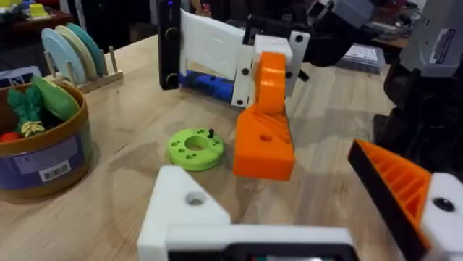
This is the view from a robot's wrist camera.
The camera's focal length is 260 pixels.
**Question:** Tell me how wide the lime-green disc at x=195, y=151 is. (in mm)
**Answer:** 86 mm.

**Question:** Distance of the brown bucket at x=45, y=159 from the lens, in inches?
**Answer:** 11.8 in.

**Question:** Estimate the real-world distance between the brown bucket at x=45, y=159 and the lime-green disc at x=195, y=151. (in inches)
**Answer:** 7.3 in.

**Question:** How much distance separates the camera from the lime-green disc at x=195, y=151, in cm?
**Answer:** 40.0 cm.

